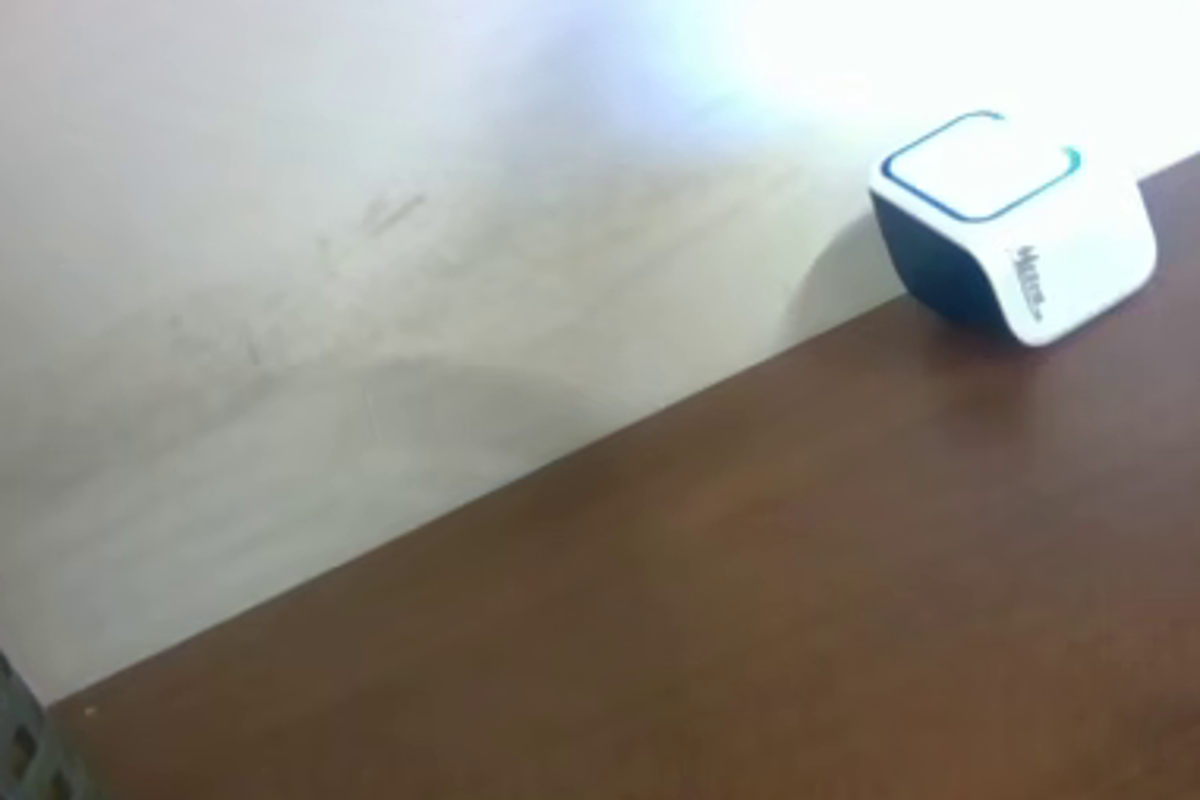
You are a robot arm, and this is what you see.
The real width of the small rounded scanner at (1012, 222) is roughly 114 millimeters.
The range from the camera to the small rounded scanner at (1012, 222) is 474 millimeters.
